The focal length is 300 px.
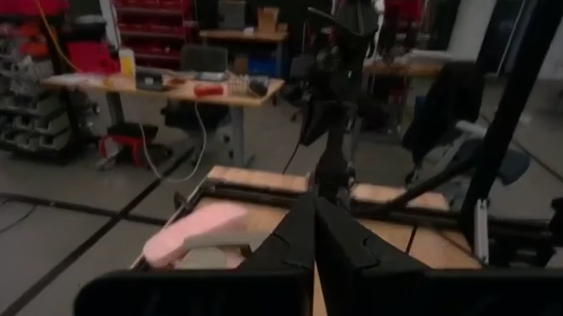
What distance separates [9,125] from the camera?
2.66 metres

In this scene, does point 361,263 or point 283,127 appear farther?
point 283,127

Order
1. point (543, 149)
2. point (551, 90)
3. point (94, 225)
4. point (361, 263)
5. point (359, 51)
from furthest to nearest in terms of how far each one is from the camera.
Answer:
point (551, 90)
point (543, 149)
point (94, 225)
point (359, 51)
point (361, 263)

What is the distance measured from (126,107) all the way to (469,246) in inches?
137.43

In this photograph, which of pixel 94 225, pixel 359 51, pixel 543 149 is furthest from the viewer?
pixel 543 149

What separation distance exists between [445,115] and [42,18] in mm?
3072

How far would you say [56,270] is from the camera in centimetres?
166.9

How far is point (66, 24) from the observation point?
2.48 metres

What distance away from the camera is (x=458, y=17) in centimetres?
390.8

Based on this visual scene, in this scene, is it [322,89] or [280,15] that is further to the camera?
[280,15]

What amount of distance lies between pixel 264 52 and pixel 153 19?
6.186 feet

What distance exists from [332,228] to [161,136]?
3523 mm

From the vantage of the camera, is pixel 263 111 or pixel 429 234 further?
pixel 263 111

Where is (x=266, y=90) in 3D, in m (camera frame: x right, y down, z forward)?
(-0.114, -0.516, 2.268)

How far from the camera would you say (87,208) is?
2.20m

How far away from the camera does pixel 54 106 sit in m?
2.64

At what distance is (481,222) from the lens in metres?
0.71

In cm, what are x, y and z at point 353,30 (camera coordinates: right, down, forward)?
(10.5, -18.8, 43.3)

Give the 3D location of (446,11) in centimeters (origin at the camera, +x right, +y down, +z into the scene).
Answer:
(225.2, -199.7, 396.6)

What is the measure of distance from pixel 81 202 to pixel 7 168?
3.419 ft

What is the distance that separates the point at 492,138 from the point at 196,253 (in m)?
0.68

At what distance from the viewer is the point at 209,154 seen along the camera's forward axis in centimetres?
306.1

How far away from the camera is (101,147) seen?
275.9 centimetres
